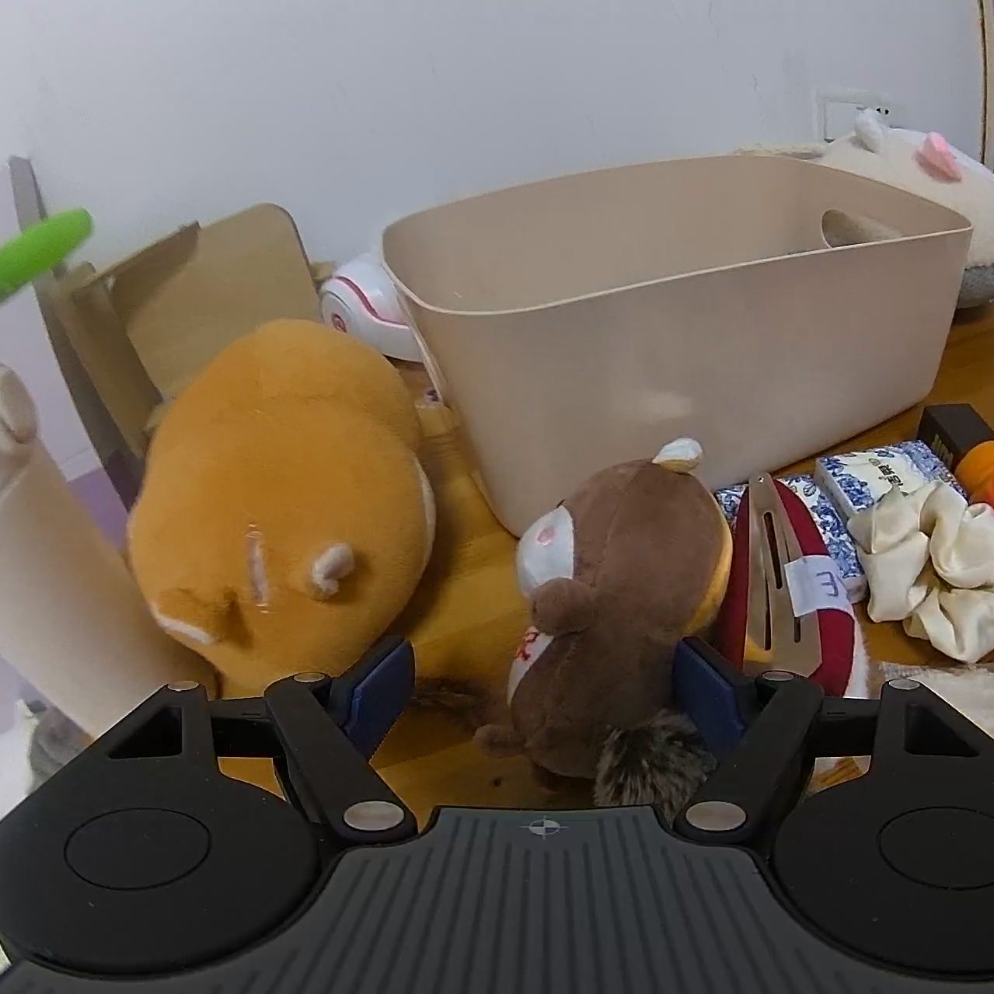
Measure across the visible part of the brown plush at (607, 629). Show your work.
Actual span ≈ 9.5 cm
Edge pixels: (573, 777), (646, 461)
Span in pixels = sqrt((646 - 573)^2 + (777 - 461)^2) = 324 px
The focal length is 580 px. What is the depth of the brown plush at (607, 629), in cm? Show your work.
Distance = focal length * actual span / span in pixels = 580 * 9.5 / 324 = 17.0 cm
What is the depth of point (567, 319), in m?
0.17
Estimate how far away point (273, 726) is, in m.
0.08
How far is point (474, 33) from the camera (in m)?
0.37
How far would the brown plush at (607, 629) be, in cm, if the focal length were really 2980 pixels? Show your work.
Distance = focal length * actual span / span in pixels = 2980 * 9.5 / 324 = 87.4 cm
